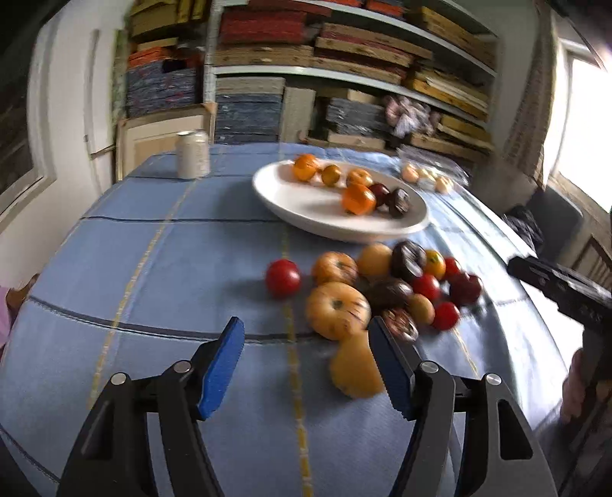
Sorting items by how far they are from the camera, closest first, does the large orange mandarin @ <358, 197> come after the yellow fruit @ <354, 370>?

yes

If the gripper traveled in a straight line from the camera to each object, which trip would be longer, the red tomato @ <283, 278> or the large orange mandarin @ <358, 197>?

the large orange mandarin

